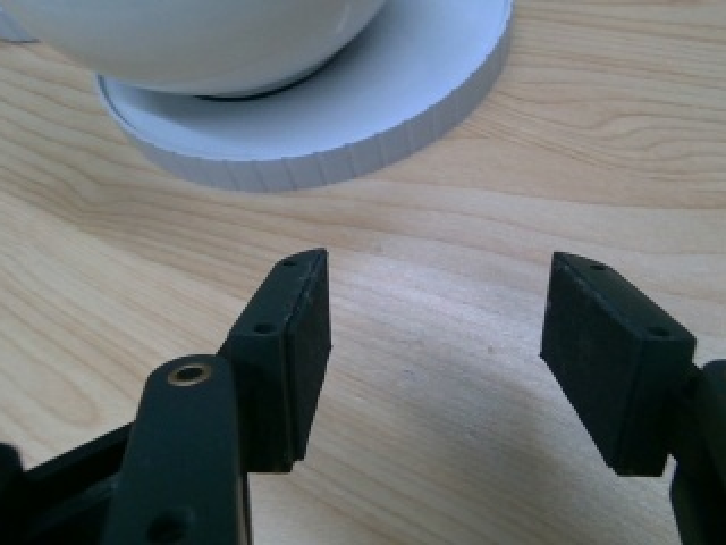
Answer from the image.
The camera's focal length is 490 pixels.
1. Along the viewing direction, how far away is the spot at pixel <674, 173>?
14.7 centimetres
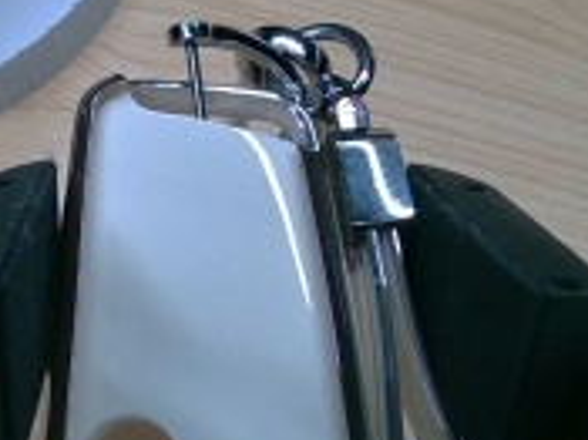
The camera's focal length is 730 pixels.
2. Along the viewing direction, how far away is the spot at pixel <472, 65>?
20.2 centimetres
